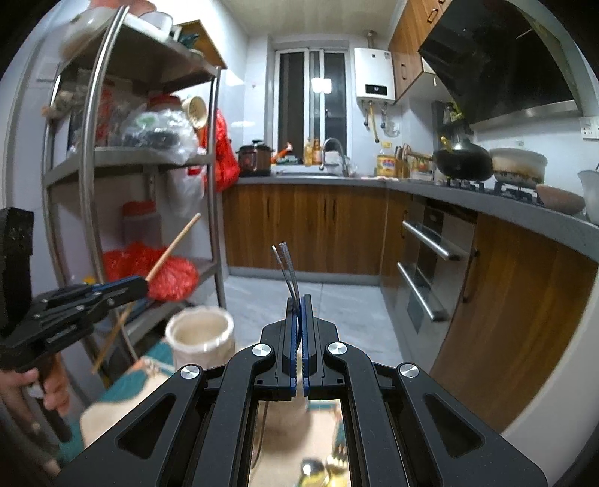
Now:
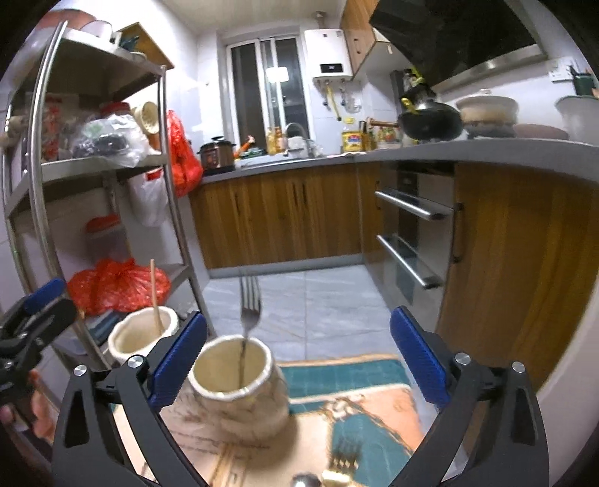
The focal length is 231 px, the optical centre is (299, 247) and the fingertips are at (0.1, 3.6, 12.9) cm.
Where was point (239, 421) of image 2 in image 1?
[272, 410]
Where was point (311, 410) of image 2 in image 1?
[324, 410]
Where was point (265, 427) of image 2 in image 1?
[290, 418]
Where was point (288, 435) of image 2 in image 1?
[303, 426]
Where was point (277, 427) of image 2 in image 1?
[298, 419]
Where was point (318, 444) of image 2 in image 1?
[326, 436]
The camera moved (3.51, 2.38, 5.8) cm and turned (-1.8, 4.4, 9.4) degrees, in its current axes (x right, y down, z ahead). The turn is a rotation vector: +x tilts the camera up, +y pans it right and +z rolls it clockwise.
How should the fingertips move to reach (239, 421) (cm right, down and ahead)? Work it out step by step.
In image 1: (272, 410)
Lens distortion: too large to triangulate
Depth ≈ 14.9 cm
Right of the camera ≈ -5.1 cm
Down from the camera ≈ 14.6 cm
Offset = (right, down, depth) − fingertips = (-5.1, 14.6, 14.9) − (0.1, 3.6, 12.9) = (-5.2, 11.0, 2.0) cm
Would the fingertips close on that exact spot? no
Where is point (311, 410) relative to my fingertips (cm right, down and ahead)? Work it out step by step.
In image 1: (324, 410)
Lens distortion: too large to triangulate
Depth ≈ 21.4 cm
Right of the camera ≈ 1.3 cm
Down from the camera ≈ 18.5 cm
Offset = (right, down, depth) − fingertips = (1.3, 18.5, 21.4) − (0.1, 3.6, 12.9) = (1.2, 14.9, 8.5) cm
Would the fingertips close on that exact spot? no
